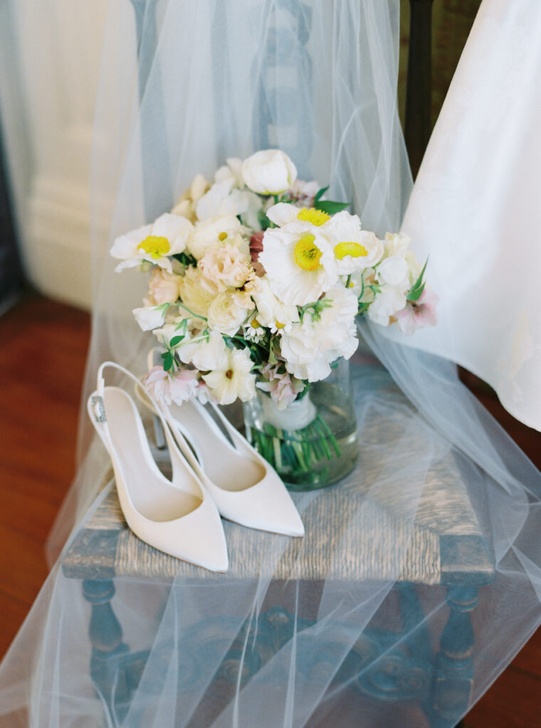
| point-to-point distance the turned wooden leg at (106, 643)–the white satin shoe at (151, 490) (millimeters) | 148 |
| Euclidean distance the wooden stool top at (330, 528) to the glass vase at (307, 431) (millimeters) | 93 |
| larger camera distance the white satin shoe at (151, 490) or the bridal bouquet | white satin shoe |
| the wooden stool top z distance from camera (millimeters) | 1055 |
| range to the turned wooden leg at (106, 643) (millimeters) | 1080 |
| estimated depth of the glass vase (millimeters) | 1081 |
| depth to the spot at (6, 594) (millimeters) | 1346 |
